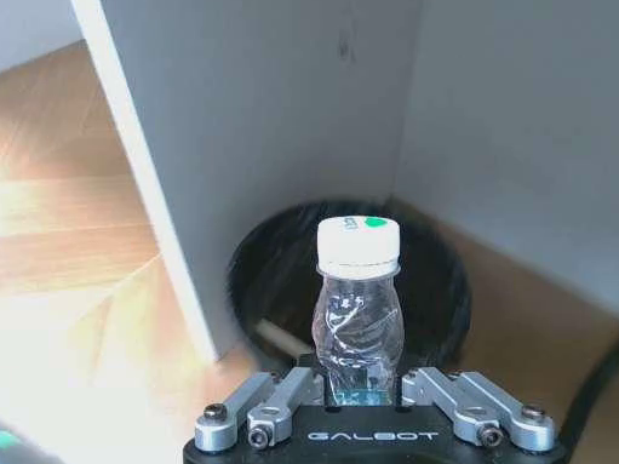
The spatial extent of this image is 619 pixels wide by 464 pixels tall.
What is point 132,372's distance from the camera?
74.3 centimetres

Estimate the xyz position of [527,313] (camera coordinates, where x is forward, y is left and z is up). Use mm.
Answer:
(799, -379, -141)

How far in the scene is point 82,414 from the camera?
702mm

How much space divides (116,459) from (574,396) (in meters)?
0.688

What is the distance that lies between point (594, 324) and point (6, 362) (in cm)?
96.8

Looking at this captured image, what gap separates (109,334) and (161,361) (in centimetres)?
10.9

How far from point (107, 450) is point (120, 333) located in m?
0.190

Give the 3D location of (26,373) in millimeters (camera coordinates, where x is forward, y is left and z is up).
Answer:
(749, 443, -223)

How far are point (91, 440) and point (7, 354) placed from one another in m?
0.220

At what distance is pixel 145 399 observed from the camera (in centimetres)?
71.1

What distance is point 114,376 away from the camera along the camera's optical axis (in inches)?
29.18

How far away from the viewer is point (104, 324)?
2.634 feet

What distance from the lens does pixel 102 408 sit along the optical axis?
70.5cm

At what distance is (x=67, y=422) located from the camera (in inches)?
27.39

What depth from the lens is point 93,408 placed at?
0.706 meters

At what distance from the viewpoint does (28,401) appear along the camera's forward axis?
71.8 centimetres

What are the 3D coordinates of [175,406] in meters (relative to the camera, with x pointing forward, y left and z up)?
(0.703, 0.200, -0.261)
